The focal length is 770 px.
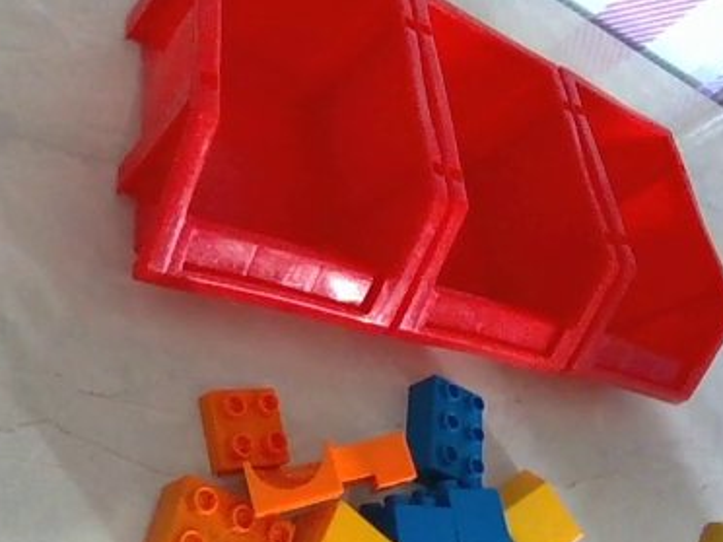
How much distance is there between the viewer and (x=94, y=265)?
29.7 centimetres

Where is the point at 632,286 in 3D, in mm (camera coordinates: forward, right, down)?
(517, 178, 10)

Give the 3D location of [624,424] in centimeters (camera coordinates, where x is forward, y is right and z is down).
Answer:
(48.8, 16.3, 9.6)

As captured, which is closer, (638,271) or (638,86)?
(638,271)

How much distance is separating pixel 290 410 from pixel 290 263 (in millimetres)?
67

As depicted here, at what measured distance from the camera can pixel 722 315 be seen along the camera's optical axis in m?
0.47

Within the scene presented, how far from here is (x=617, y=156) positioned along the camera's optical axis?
522mm

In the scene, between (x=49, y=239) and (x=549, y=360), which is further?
(x=549, y=360)

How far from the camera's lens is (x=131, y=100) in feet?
1.14

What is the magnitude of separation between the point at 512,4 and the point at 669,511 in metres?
0.43

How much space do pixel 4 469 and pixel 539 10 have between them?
61.5cm

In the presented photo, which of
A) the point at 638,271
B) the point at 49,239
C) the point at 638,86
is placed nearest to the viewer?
the point at 49,239

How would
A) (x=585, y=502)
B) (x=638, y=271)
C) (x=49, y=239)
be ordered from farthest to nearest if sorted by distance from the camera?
(x=638, y=271) > (x=585, y=502) > (x=49, y=239)

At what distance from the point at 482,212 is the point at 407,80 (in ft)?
0.45

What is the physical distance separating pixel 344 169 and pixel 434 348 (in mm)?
105

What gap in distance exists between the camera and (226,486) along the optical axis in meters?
0.29

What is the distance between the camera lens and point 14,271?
0.27 metres

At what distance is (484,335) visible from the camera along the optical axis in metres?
0.38

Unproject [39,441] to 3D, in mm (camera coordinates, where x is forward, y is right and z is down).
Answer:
(253, -110, 59)

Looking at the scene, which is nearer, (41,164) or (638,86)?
(41,164)

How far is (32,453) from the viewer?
0.819 ft

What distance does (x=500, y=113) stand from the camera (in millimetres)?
468

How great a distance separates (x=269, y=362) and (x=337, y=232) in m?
0.08
